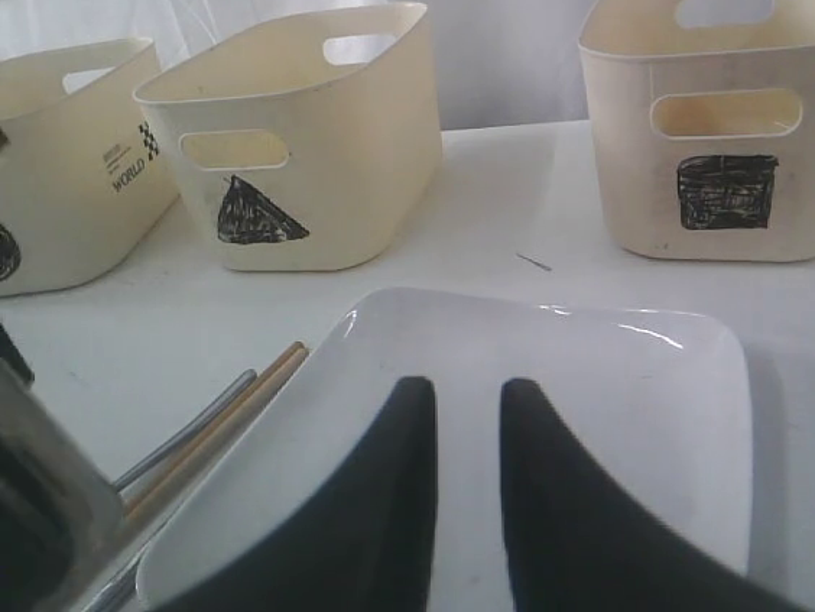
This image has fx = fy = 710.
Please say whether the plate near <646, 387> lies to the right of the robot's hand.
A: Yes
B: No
A: Yes
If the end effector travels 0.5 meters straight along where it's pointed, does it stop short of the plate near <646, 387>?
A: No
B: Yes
A: No
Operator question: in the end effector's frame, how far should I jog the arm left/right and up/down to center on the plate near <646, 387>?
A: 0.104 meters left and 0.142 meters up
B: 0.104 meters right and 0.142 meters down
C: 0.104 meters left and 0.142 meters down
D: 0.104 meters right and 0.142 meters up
B: 0.104 meters right and 0.142 meters down
